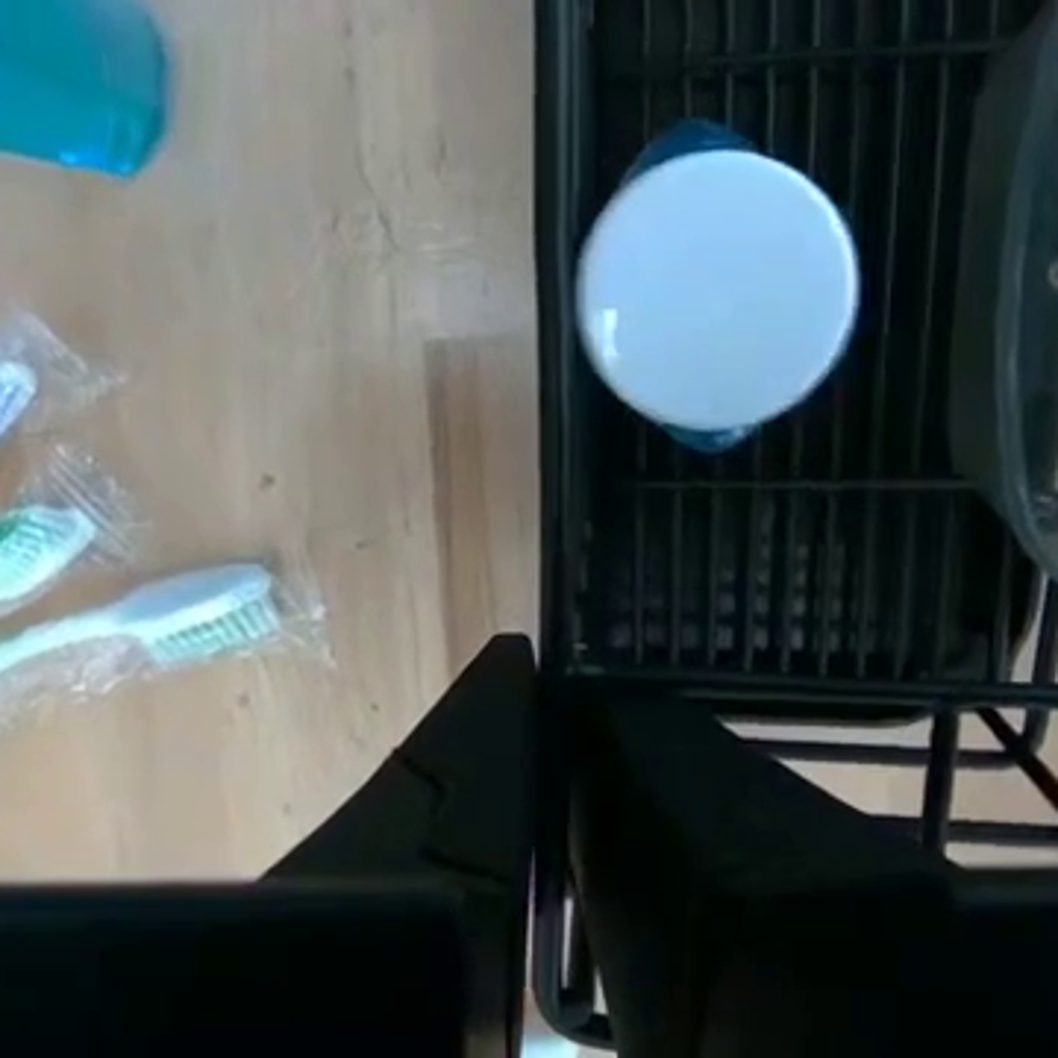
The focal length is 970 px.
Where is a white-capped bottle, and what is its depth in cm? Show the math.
Pixel: (718, 280)
Opposite edges: (638, 409), (796, 172)
Size in the image = √((796 − 638)² + (409 − 172)²) = 285 px
Actual size ≈ 2.2 cm
Depth = focal length × actual size / size in the image = 970 × 2.2 / 285 = 7.5 cm
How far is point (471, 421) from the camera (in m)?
0.187
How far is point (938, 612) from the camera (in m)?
0.172
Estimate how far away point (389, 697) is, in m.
0.203
